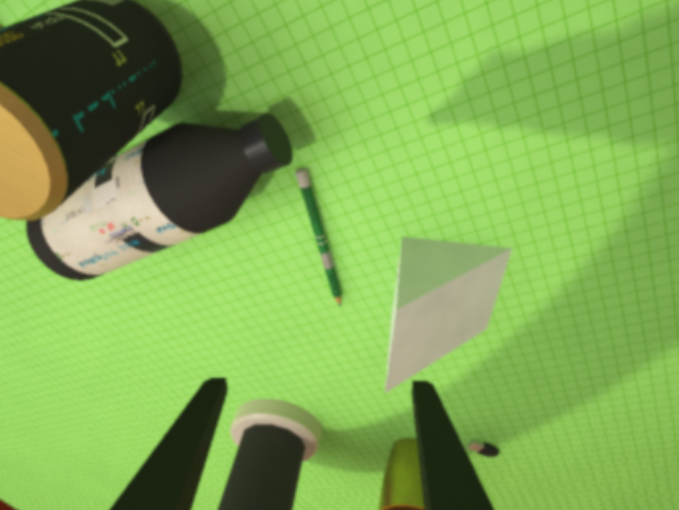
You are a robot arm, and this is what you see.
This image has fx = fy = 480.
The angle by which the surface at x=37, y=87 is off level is 90 deg.
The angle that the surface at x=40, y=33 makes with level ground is 90 deg.
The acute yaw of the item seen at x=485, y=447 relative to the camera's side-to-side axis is 23 deg.
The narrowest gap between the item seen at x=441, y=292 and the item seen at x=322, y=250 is 3.9 centimetres.
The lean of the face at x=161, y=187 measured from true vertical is 68 deg.
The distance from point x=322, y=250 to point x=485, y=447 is 26.9 centimetres.
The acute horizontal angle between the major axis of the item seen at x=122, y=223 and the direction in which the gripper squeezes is 28 deg.
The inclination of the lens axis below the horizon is 51 deg.
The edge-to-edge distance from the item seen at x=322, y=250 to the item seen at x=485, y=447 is 20.6 centimetres.
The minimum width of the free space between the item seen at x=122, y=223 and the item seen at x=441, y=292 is 9.3 centimetres.
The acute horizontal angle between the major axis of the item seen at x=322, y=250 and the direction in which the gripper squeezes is 79 deg.
